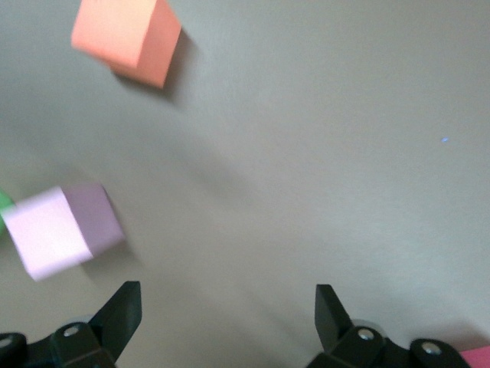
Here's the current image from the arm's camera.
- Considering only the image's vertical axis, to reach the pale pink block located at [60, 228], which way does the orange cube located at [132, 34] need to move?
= down
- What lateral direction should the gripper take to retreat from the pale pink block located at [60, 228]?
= right
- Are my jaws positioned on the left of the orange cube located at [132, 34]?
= No.
